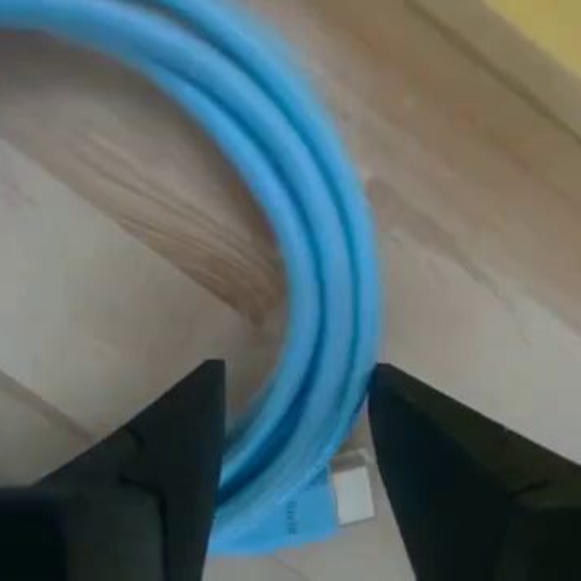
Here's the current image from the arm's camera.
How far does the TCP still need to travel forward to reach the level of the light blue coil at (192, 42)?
1.4 cm.

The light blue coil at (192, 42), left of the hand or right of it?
Left.

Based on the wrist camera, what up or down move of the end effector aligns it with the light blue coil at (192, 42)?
Up: 6.6 cm.

